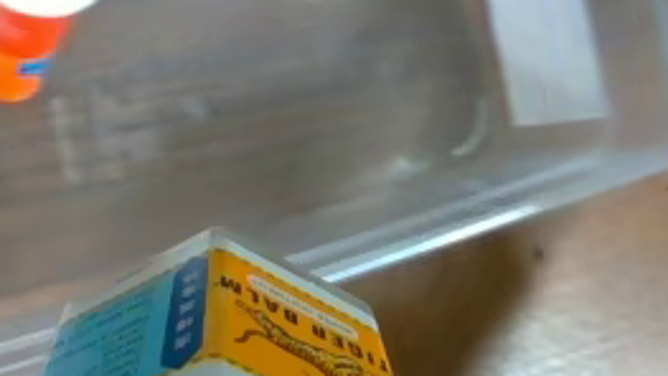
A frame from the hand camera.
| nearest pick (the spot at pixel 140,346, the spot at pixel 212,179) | The spot at pixel 140,346 |
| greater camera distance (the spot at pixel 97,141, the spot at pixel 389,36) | The spot at pixel 389,36 |
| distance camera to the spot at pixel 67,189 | 32.1 centimeters |
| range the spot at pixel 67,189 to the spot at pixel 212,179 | 6.1 centimeters |
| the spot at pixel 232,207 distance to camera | 35.2 centimeters |
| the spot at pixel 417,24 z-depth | 39.3 centimeters |
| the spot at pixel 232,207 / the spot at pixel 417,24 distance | 12.5 centimeters |
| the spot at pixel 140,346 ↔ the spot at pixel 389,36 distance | 31.9 centimeters |
